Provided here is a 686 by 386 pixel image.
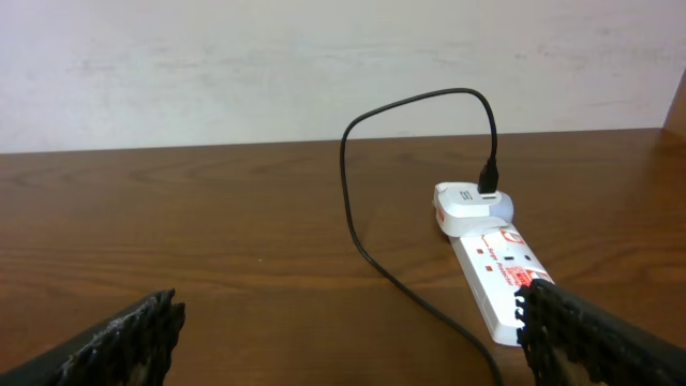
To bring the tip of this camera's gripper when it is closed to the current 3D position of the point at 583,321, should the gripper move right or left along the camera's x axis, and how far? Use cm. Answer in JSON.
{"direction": "right", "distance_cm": 4.9}

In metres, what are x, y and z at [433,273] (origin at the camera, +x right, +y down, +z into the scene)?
(0.088, 0.077, 0.326)

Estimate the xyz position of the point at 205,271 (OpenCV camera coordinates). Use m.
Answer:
(-0.135, 0.080, 0.347)

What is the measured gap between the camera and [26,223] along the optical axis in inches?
17.27

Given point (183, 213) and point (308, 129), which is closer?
point (183, 213)

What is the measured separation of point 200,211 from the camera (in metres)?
0.440

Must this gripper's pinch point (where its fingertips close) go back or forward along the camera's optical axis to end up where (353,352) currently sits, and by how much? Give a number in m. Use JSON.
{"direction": "forward", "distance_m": 0.168}

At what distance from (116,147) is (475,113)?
0.638 meters

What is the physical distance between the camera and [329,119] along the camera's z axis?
59.6 centimetres

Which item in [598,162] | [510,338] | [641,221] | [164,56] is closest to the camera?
[510,338]

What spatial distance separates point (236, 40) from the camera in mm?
532

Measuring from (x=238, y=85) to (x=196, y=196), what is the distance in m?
0.206

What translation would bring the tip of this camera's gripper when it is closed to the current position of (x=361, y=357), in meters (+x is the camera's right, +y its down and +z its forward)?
(0.017, 0.089, 0.163)

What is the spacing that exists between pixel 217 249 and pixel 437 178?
0.297 metres

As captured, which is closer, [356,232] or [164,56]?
[356,232]

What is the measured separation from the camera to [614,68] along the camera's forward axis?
54.5 cm

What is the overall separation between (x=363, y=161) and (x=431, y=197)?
138mm

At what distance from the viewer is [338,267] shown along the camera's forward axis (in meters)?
0.341

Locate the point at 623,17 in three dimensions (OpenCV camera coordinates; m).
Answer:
(0.419, -0.257, 0.509)

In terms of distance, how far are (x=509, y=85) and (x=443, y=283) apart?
0.399m

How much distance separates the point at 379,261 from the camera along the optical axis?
1.136 feet

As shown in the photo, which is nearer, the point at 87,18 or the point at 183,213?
the point at 183,213

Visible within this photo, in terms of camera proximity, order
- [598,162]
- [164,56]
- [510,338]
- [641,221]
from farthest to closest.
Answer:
[164,56] → [598,162] → [641,221] → [510,338]

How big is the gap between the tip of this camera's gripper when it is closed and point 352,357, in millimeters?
186

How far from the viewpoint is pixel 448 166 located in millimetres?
504

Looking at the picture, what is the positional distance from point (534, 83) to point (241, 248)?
0.517 metres

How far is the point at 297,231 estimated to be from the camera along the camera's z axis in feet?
1.298
